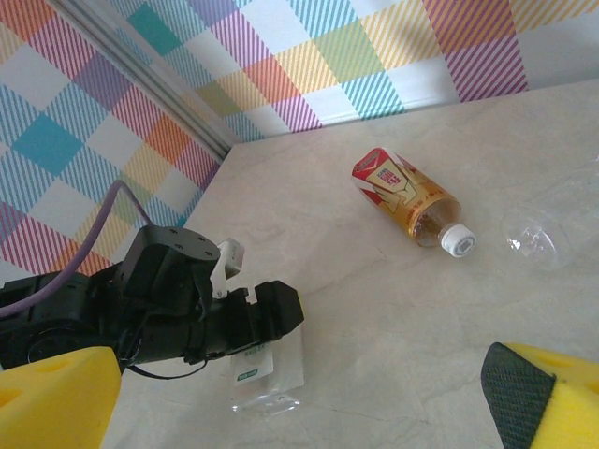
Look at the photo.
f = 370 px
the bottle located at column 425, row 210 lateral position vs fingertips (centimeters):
13.3 right
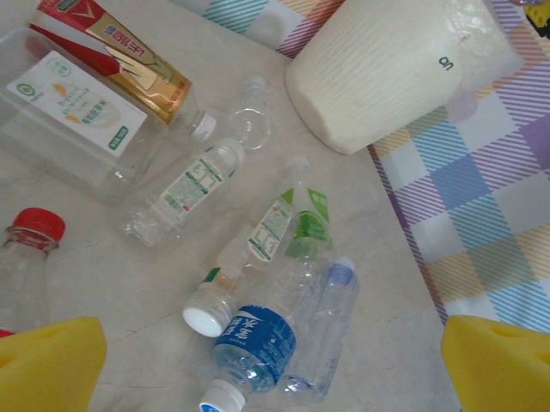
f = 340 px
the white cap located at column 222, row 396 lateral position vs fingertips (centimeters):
3.7 left
